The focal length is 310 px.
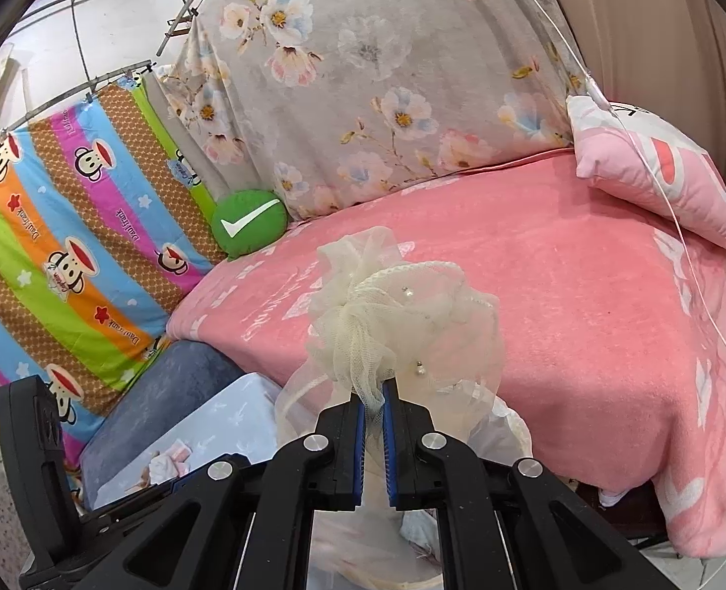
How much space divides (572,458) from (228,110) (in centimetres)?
143.5

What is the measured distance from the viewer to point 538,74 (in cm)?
51.1

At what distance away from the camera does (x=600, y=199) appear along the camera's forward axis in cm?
41.9

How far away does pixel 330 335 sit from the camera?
0.381 feet

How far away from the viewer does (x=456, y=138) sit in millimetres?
766

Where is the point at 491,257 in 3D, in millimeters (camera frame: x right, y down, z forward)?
(204, -62, 459)

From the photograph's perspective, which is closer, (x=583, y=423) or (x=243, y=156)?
(x=583, y=423)

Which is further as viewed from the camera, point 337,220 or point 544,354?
point 337,220

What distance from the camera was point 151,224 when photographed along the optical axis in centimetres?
102.0

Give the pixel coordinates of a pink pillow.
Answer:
(693, 193)

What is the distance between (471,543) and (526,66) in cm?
87.0

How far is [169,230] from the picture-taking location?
1097 millimetres

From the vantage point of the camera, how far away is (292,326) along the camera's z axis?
57.1 centimetres

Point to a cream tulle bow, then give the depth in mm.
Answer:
(397, 313), 119 mm

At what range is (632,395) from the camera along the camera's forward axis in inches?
7.86

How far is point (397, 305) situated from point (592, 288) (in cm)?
32.8

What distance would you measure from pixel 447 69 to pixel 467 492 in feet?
2.867

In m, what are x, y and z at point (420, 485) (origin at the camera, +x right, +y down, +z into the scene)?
(0.014, 0.046, 0.064)

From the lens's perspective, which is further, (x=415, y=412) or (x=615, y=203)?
(x=615, y=203)
